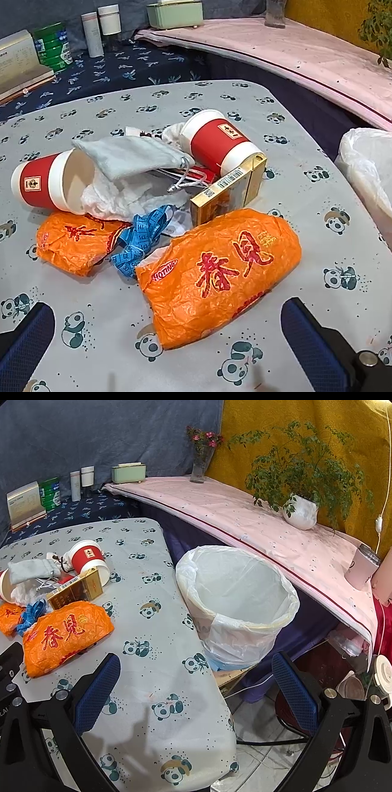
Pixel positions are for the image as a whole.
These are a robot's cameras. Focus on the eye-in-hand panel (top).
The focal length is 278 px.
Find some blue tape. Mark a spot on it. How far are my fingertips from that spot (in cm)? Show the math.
Where the fingertips would meet: at (165, 292), depth ≈ 13.1 cm
Blue tape: at (140, 238), depth ≈ 24.0 cm
Forward = object depth - fingertip depth = 24.0 - 13.1 = 10.9 cm
Right of the fingertips ≈ -2.1 cm
Down from the fingertips ≈ -1.9 cm
Distance = √(forward² + right² + down²) = √(10.9² + (-2.1)² + (-1.9)²) = 11.3 cm
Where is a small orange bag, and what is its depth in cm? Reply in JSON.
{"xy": [74, 240], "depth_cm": 24.9}
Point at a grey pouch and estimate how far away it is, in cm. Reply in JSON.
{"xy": [132, 155], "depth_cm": 23.3}
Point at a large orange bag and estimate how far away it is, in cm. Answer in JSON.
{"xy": [220, 272], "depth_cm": 21.1}
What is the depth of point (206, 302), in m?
0.200
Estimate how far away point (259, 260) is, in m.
0.214
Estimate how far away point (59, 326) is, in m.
0.218
